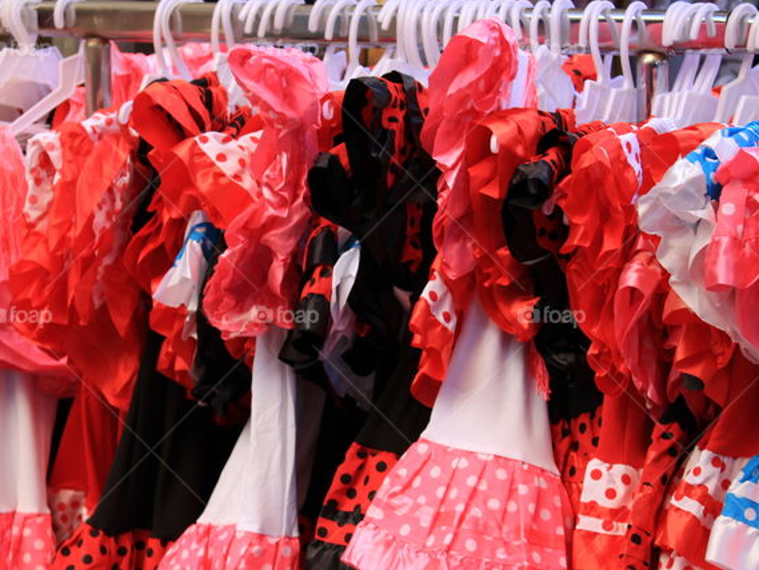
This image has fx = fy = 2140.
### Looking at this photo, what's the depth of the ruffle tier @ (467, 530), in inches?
About 84.3 in.

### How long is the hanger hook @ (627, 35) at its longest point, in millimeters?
About 85 mm.

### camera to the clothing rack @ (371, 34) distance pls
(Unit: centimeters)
About 237.1 cm.

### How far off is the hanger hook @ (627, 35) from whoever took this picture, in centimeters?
About 228.3 cm.

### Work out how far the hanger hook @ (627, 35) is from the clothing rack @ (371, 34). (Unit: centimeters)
About 28.3 cm.

